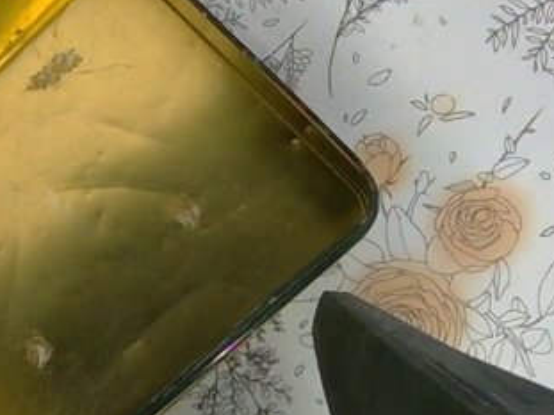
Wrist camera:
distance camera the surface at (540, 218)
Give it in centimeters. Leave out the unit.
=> 28.2
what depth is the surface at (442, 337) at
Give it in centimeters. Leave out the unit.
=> 27.8
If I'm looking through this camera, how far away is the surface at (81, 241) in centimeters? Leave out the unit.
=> 28.5
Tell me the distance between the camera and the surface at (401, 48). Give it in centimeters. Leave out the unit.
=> 29.2
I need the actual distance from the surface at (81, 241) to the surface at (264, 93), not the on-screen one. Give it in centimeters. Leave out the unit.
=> 8.7
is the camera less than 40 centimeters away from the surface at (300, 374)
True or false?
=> True
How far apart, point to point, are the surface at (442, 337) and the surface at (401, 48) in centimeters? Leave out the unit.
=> 10.2
